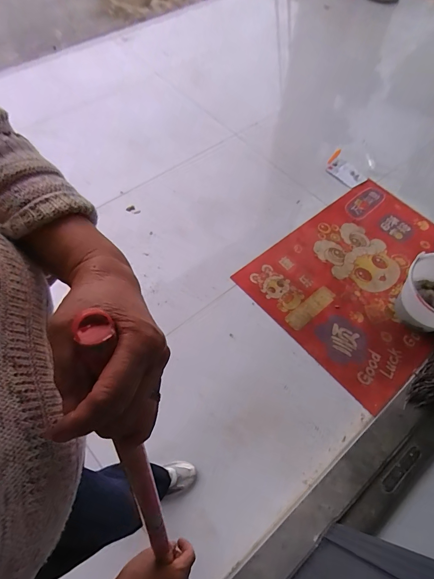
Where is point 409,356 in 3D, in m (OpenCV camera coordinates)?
(0.769, 0.272, 1.203)

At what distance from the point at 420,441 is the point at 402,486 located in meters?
0.172

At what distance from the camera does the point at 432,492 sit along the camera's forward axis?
1.125 m

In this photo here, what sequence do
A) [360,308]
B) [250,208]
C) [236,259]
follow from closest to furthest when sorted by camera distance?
[360,308] → [236,259] → [250,208]

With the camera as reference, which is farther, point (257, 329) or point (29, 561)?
point (257, 329)

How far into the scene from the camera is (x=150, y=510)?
0.297 m

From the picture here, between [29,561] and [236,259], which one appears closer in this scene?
[29,561]

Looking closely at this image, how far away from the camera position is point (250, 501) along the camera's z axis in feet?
3.118

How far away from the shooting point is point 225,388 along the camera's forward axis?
121.0 centimetres

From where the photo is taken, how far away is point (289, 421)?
3.624 feet

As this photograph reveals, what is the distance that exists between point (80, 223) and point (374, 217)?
5.414ft

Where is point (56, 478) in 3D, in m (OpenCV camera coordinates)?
(-0.101, 0.122, 0.193)

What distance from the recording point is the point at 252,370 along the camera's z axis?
122.3cm

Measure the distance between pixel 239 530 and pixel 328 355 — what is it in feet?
2.311

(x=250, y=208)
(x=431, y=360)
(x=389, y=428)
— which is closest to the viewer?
(x=389, y=428)

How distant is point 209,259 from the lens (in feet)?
4.853

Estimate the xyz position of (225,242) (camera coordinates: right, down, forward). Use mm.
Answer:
(50, -204, 1529)

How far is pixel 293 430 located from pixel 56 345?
1.083 meters

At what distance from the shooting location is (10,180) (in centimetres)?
26.3

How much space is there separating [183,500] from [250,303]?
0.788 meters

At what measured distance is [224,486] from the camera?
3.264 ft

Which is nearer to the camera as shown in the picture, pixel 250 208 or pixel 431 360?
pixel 431 360

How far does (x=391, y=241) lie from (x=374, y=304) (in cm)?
38.3
